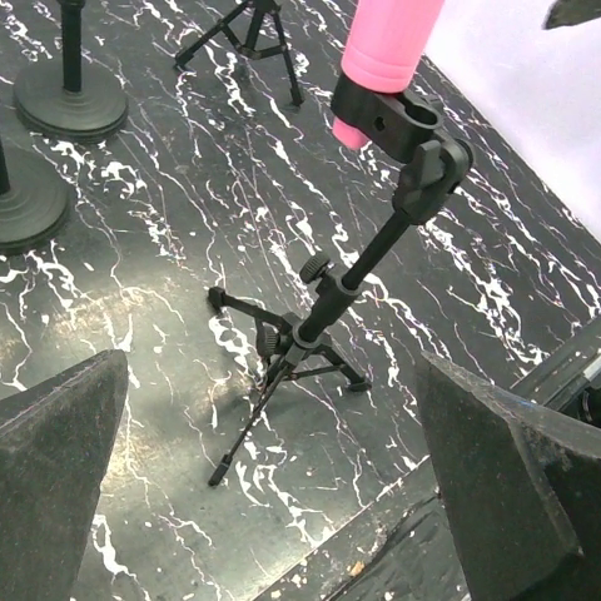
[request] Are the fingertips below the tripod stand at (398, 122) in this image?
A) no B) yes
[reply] B
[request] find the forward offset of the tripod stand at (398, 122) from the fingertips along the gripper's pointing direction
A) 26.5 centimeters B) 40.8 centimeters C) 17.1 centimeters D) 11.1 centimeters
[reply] D
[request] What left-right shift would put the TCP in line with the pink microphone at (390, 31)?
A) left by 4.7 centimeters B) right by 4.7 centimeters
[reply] B
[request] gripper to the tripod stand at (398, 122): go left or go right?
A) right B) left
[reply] A
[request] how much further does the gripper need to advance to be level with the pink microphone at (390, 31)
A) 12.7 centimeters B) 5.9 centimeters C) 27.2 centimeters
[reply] A
